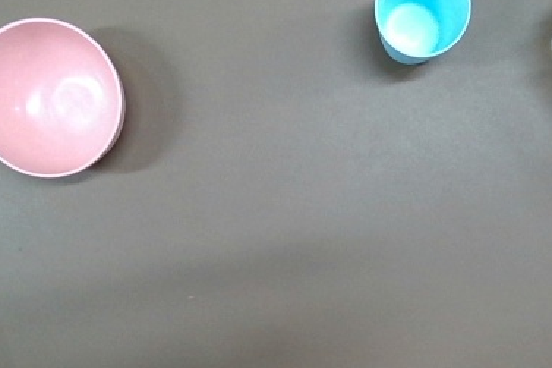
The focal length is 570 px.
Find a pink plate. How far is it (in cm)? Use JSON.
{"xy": [46, 100], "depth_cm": 53.3}
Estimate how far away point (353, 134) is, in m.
0.542
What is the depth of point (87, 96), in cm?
53.3
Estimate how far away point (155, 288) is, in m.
0.567
